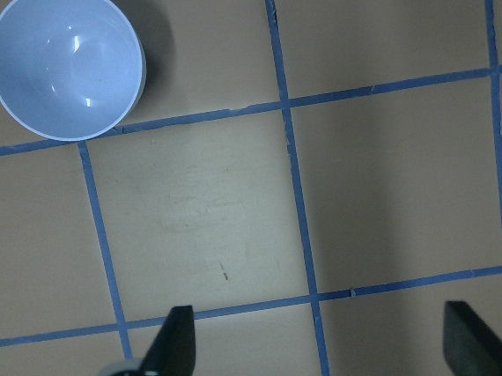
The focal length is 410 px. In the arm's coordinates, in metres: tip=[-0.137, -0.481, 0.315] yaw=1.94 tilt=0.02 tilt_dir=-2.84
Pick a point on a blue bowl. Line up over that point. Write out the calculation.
Blue bowl: pixel (72, 63)
Going straight down, the gripper lands at: (296, 188)
Error right in the image: about -0.246 m
Error up in the image: about 0.147 m
Image right, in the arm's axes = (cos(yaw), sin(yaw)) = (cos(1.94), sin(1.94)) = (-0.361, 0.933)
Image up, in the arm's axes = (-sin(yaw), cos(yaw)) = (-0.933, -0.361)
Move = error right * image right + error up * image up = -0.246 * (-0.361, 0.933) + 0.147 * (-0.933, -0.361) = (-0.048, -0.283) m
New position = tip + move = (-0.137, -0.481) + (-0.048, -0.283) = (-0.185, -0.764) m
Length of the move = sqrt((-0.048)^2 + (-0.283)^2) = 0.287 m
Lined up already (within 0.02 m)? 0.287 >= 0.02, so no
